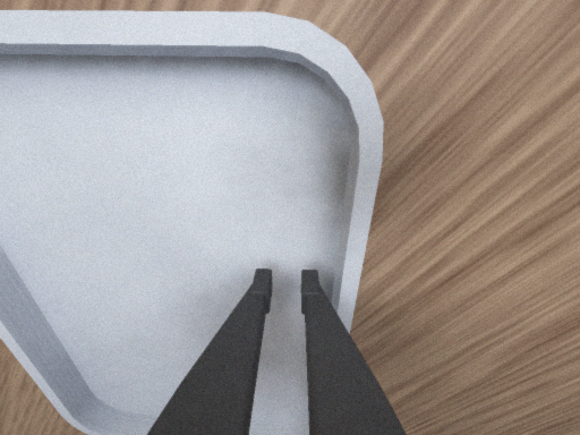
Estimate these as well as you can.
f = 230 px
lateral delta fingertips to the tray near x=175, y=199
(in centimeters)
Answer: left 4.8
lateral delta fingertips to pixel x=397, y=250
(in centimeters)
Answer: right 5.2
lateral delta fingertips to pixel x=552, y=355
(in centimeters)
Answer: right 15.7
lateral delta fingertips to pixel x=231, y=246
(in centimeters)
Answer: left 2.6
How far ahead, along the approach direction, is the tray near x=175, y=199 from the gripper fingers? (in centimeters) Number only.
Answer: 1.1
you need to point at the tray near x=175, y=199 - up or down in your camera picture?
Answer: up
Moving forward 2 centimeters along where it's aimed, does the hand stay short of pixel x=552, y=355?
Answer: No
What forward distance along the tool axis separates the fingertips from pixel x=231, y=246? (in centimeters) Number only.
Answer: 1.0
